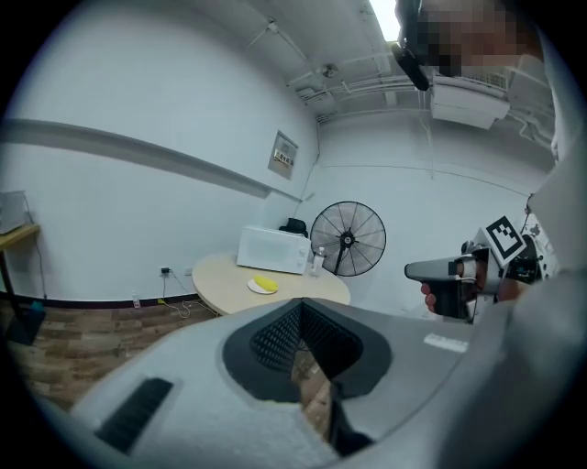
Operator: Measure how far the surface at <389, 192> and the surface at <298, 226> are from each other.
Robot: 1.38 m.
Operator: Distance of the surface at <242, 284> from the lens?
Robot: 0.65 m.
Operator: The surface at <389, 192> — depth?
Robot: 1.59 m.
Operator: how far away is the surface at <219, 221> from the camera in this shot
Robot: 1.44 m.
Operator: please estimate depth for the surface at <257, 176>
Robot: 1.51 m.
